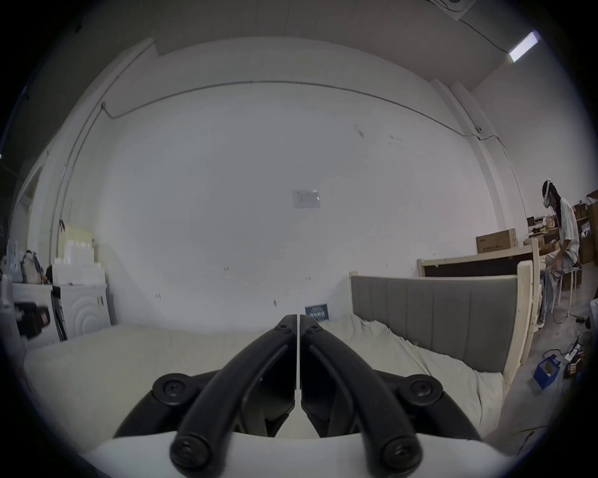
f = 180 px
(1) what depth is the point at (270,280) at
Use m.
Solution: 1.283 m.
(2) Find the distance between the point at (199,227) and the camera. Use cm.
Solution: 124.4 cm.
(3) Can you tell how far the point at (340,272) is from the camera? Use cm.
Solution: 138.5 cm.
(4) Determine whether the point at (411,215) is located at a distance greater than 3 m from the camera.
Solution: No.
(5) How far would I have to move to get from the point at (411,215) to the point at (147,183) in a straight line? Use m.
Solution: 2.668 m.
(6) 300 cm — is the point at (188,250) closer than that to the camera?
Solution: Yes.
